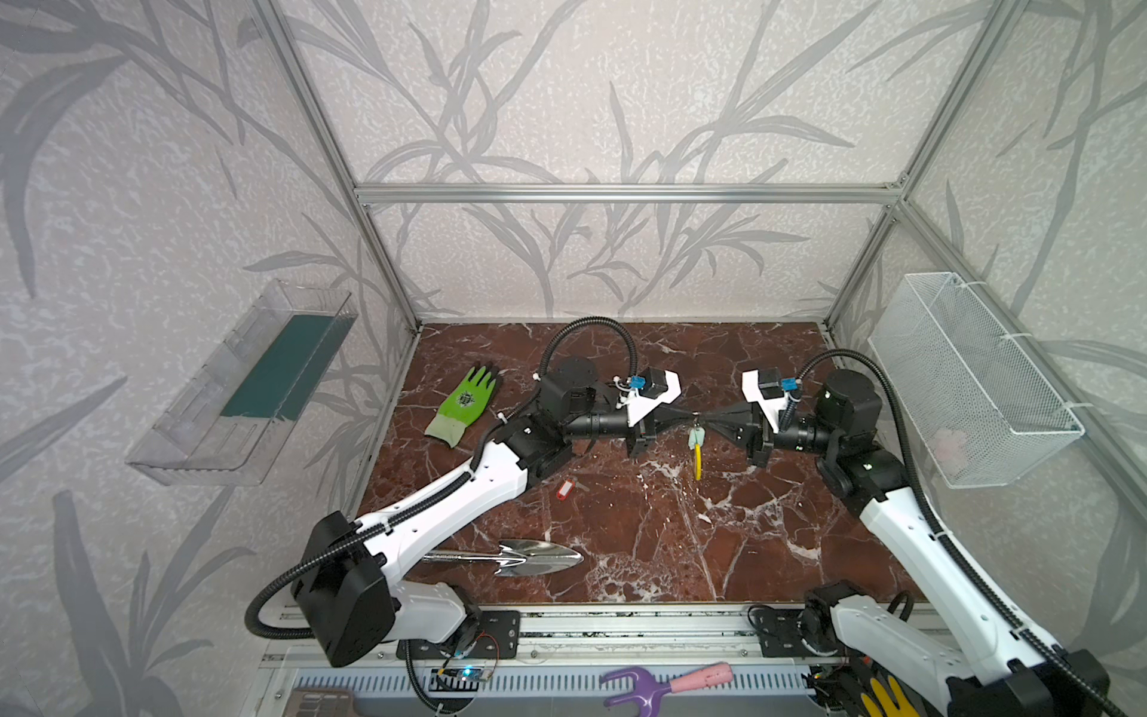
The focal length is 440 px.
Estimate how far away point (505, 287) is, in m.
1.192
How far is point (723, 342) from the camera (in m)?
1.195
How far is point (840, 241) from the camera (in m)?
1.094
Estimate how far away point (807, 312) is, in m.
1.271
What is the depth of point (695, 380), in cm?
111.0
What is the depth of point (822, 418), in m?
0.581
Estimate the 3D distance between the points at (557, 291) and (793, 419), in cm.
76.4
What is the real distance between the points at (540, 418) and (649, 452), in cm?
45.7
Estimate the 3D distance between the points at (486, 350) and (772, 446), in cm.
81.2
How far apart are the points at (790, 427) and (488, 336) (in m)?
0.848
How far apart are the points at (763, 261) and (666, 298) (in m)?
0.268
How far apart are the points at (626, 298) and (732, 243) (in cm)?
31.3
